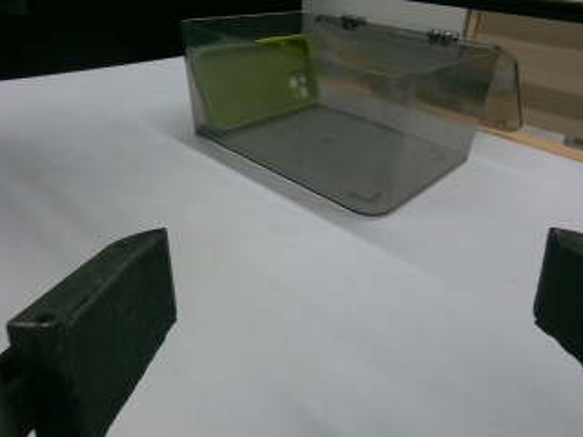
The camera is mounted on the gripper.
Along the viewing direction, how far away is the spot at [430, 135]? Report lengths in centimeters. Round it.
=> 27
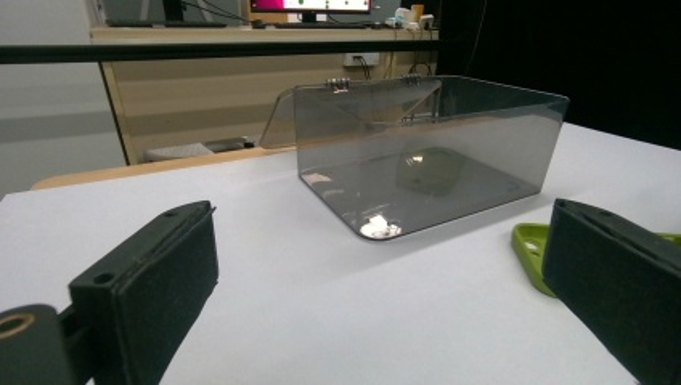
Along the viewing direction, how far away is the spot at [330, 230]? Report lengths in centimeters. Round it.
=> 30
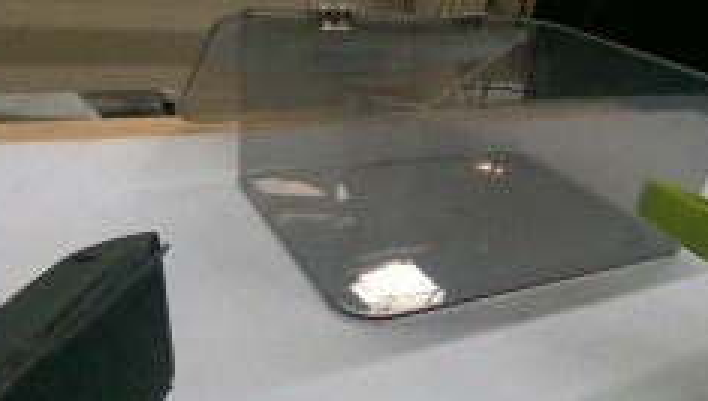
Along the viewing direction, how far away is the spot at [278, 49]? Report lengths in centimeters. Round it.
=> 30
